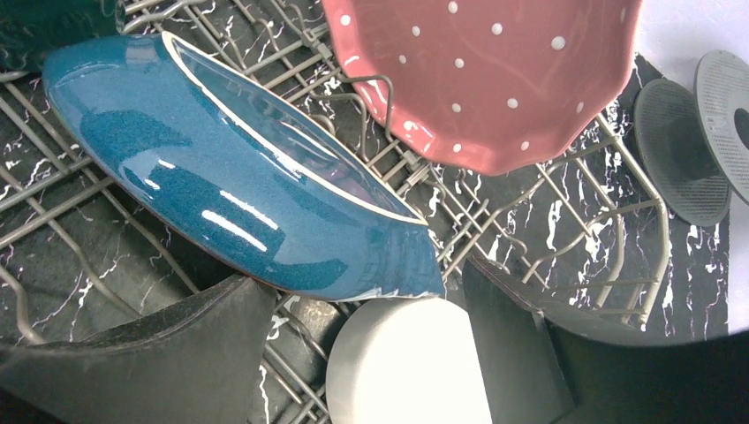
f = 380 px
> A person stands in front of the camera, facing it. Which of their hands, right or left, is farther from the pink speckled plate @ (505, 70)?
Right.
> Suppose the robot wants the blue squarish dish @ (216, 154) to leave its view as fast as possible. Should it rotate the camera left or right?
Right.
